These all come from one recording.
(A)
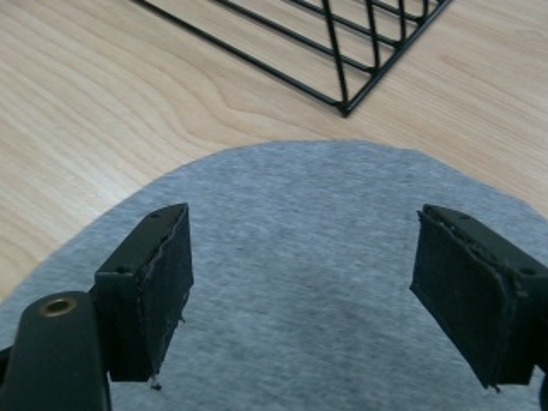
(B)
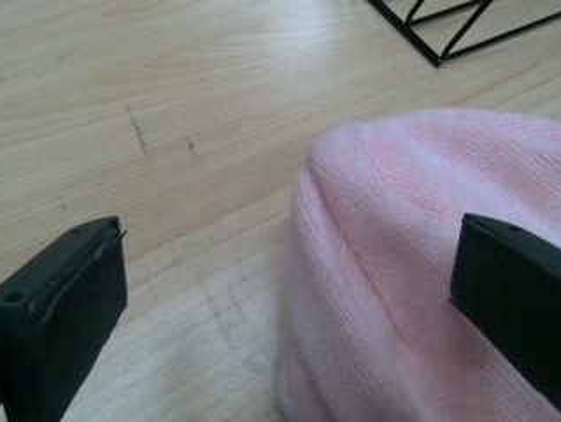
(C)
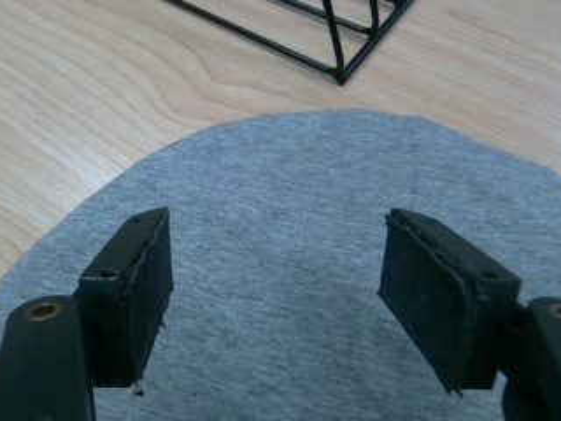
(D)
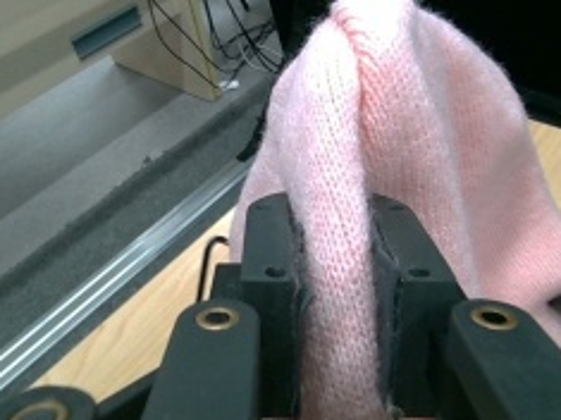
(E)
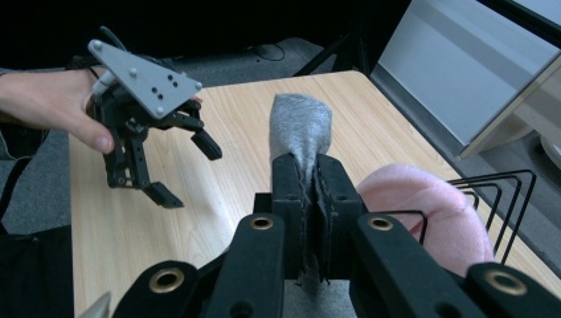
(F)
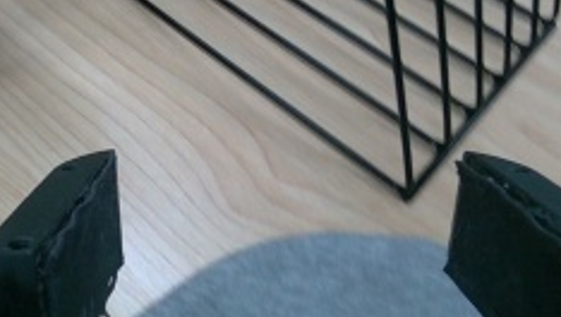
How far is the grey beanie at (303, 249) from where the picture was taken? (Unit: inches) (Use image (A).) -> 5.7
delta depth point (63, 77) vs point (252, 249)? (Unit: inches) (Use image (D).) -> 48.3
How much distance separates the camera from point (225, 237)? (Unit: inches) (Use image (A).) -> 5.7
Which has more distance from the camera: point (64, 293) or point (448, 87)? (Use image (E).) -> point (448, 87)
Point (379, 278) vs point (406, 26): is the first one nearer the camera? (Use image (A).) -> yep
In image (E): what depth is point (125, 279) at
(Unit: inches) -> 12.4
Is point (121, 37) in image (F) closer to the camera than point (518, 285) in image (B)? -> nope
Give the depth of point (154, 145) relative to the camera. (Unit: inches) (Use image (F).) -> 9.1
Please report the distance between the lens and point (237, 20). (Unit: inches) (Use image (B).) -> 9.0
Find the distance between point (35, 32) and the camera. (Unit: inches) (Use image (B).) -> 8.4
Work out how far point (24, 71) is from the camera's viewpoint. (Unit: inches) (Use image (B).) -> 7.8
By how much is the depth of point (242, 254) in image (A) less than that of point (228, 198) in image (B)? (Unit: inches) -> 1.1
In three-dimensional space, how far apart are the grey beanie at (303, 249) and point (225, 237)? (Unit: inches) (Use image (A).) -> 1.2
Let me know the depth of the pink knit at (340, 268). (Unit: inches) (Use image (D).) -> 3.5
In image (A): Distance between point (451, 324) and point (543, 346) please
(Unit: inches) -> 0.7
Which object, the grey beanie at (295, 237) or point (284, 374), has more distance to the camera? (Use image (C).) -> grey beanie at (295, 237)
